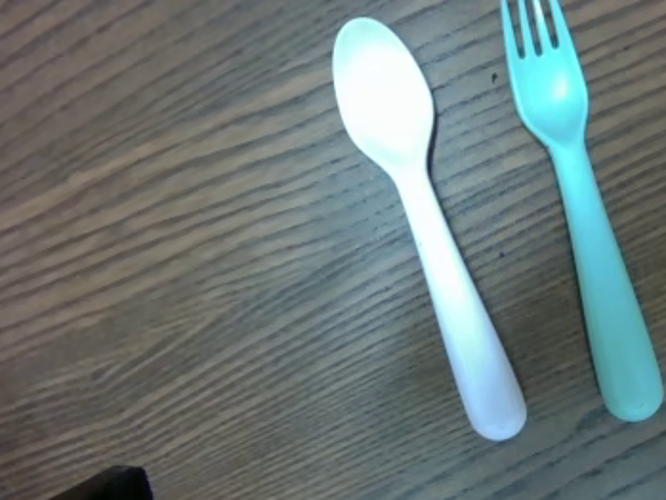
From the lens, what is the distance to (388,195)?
23.2 centimetres

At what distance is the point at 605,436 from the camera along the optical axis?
0.712ft

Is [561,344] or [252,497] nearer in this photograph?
[561,344]

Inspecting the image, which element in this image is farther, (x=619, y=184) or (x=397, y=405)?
(x=397, y=405)

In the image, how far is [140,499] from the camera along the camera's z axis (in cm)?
9.9

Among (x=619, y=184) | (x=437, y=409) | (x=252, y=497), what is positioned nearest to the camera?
(x=619, y=184)

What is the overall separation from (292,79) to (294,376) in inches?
4.45

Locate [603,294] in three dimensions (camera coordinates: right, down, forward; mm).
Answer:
(96, 16, 207)

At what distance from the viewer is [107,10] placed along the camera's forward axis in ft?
0.834

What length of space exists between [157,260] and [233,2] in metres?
0.102

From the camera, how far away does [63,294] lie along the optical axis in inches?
10.48

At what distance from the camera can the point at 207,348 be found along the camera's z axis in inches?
9.96

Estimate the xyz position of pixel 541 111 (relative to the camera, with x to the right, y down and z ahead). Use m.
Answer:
(0.073, -0.049, 0.210)

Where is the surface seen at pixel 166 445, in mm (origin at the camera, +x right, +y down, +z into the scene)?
(-65, 79, 260)

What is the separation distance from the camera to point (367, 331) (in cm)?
23.7

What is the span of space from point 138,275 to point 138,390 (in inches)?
1.81

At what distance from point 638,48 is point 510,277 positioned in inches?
3.68

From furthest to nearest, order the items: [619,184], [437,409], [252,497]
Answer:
[252,497], [437,409], [619,184]

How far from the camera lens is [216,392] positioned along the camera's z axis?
25.3cm

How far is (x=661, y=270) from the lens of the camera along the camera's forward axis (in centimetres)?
20.9

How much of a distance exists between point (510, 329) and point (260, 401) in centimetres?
10.2

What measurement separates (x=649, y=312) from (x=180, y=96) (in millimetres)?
194
